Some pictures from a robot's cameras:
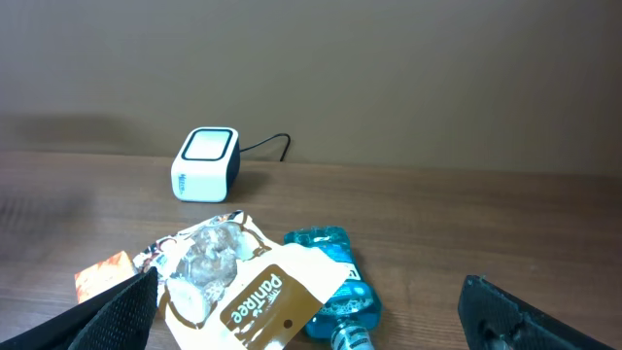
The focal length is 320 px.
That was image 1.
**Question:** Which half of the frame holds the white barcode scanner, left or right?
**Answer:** Left.

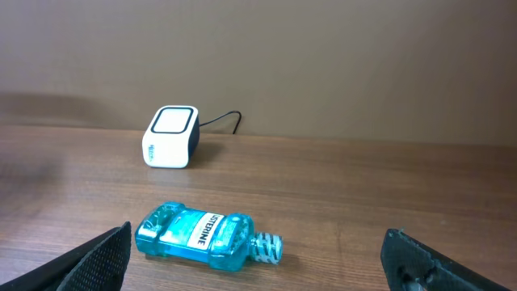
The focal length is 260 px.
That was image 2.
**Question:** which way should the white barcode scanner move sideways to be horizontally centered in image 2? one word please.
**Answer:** Right.

